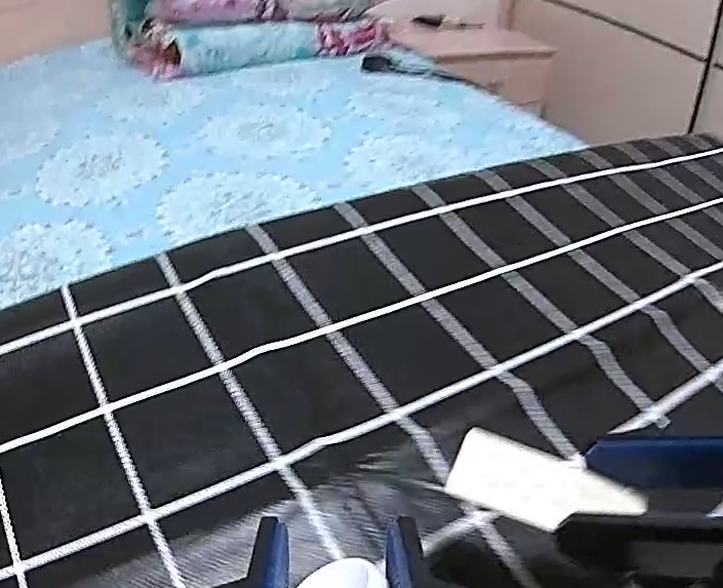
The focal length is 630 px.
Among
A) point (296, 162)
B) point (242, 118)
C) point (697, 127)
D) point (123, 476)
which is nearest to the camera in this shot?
point (123, 476)

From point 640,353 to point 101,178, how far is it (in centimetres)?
86.0

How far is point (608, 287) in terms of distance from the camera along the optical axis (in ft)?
0.98

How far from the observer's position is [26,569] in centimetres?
16.6

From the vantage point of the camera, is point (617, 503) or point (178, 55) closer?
point (617, 503)

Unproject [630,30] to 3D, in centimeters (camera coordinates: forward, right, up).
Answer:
(174.6, 84.4, 85.6)

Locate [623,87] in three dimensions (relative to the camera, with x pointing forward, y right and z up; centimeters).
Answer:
(184.8, 84.1, 68.7)

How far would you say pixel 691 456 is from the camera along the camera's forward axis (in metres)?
0.14

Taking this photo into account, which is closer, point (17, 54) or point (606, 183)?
point (606, 183)

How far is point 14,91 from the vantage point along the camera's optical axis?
1255 millimetres

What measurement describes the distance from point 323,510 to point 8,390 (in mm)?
136

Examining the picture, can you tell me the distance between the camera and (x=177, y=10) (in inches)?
48.17

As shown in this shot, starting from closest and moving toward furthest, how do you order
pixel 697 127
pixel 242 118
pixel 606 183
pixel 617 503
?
pixel 617 503, pixel 606 183, pixel 242 118, pixel 697 127

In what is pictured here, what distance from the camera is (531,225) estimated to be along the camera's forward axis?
13.24 inches

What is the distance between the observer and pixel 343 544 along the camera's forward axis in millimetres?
186

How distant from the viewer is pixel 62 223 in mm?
806

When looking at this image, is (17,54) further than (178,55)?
Yes

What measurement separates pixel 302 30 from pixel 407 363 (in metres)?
1.29

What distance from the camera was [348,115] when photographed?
1.14 meters

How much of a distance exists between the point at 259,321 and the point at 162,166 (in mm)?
762

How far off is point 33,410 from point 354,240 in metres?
0.17

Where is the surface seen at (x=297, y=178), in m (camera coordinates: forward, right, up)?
(0.931, -0.093, 0.174)

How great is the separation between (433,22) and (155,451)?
203.7cm
